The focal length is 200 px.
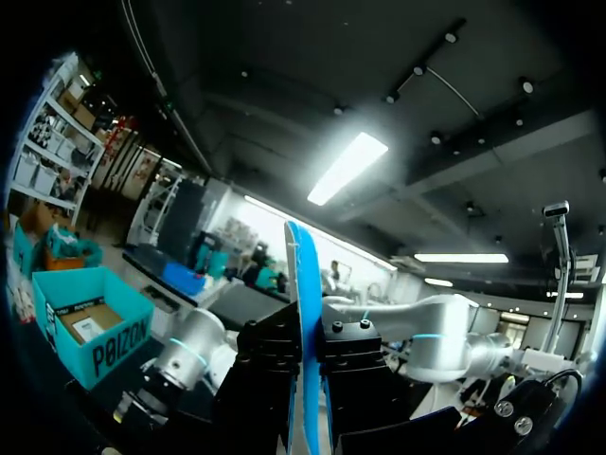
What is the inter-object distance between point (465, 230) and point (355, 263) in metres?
3.196

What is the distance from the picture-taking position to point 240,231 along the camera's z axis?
15.772 feet

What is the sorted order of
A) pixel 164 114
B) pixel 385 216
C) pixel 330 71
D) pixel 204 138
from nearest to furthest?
pixel 330 71, pixel 164 114, pixel 204 138, pixel 385 216

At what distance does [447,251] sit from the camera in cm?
379.0

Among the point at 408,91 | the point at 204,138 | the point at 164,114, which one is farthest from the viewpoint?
the point at 204,138

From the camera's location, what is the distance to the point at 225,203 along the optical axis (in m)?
5.032

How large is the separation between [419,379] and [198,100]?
3925mm

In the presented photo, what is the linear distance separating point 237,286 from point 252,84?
2.717 m

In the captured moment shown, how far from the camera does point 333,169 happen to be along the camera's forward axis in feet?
7.227

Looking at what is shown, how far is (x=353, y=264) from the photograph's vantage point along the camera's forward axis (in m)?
5.469

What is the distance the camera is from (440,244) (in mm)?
3753

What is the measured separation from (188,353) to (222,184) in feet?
17.315

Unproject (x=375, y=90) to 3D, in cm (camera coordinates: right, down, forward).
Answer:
(69.3, -148.7, 161.6)

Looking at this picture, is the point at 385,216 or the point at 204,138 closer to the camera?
the point at 204,138

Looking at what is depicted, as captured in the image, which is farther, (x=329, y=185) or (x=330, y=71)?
(x=329, y=185)

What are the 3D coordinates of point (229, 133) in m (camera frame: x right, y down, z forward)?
(-1.631, -2.060, 3.528)

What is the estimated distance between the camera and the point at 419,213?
3.249m

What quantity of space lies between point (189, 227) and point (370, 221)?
3955 mm

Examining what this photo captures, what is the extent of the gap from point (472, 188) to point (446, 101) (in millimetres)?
1473

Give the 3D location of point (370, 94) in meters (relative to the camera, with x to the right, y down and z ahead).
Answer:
(0.661, -1.485, 1.694)

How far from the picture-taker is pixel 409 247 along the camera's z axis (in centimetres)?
476.3

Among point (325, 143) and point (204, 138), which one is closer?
point (325, 143)

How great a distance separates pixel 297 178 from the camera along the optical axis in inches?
165.40
